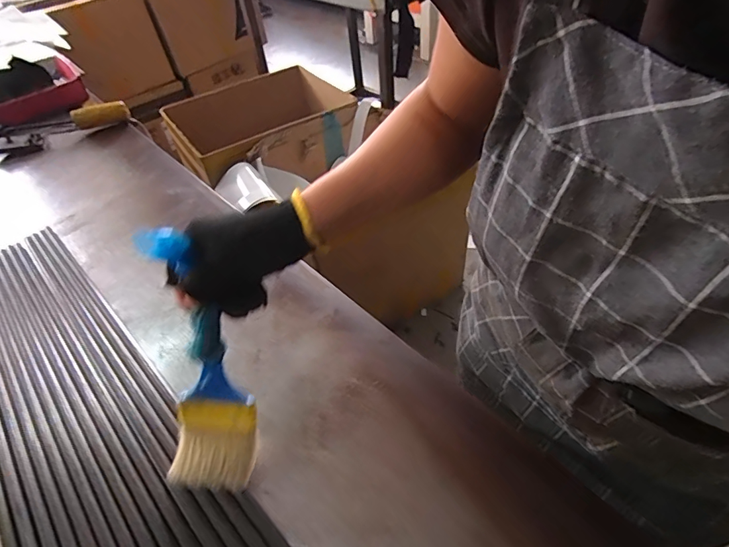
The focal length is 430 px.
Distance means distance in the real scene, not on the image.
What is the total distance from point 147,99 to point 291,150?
100.1 centimetres

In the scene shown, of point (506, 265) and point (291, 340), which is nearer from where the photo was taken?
point (506, 265)

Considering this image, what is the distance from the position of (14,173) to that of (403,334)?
3.411 ft

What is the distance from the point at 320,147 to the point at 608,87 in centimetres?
119.8

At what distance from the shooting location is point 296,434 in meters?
0.407

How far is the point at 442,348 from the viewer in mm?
1355

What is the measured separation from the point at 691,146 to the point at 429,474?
0.315 metres

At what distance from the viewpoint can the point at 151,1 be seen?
179.9cm

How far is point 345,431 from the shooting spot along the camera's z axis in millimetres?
403

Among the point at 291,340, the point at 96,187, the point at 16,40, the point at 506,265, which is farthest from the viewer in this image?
the point at 16,40

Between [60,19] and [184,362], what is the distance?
1.731m

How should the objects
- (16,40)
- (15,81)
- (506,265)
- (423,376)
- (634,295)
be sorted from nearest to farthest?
(634,295), (506,265), (423,376), (15,81), (16,40)

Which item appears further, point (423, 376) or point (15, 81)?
point (15, 81)

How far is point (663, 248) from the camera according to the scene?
0.628 feet

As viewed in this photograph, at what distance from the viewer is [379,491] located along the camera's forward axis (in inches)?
14.38

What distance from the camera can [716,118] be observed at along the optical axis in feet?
0.479

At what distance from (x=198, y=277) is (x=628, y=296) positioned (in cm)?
29.4

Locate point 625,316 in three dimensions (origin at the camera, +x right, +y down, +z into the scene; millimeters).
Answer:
(133, 22, 216)

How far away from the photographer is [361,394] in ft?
1.400

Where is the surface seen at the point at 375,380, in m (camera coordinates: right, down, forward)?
(0.011, 0.109, 0.436)

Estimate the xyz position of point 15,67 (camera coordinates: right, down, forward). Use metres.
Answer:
(-0.777, -0.458, 0.971)

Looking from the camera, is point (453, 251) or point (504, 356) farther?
point (453, 251)

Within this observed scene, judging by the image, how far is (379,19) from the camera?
1.240 meters
